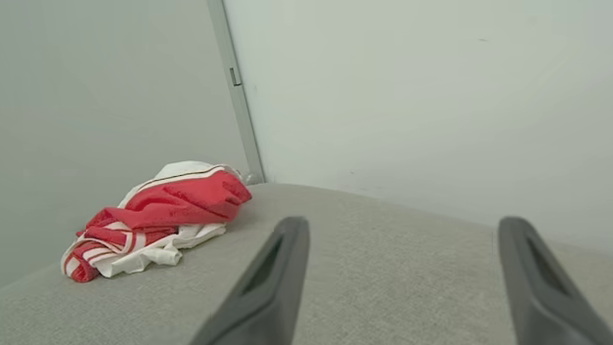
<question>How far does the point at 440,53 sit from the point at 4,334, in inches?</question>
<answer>Straight line: 22.3in.</answer>
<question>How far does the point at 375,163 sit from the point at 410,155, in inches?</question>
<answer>Straight line: 3.2in.</answer>
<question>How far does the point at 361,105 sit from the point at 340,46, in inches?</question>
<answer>Straight line: 3.9in.</answer>
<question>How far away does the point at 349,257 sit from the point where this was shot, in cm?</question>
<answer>42.7cm or so.</answer>
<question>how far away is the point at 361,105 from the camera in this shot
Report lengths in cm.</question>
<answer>About 79.2cm.</answer>
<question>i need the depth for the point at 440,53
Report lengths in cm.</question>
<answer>I'd estimate 64.6cm.</answer>
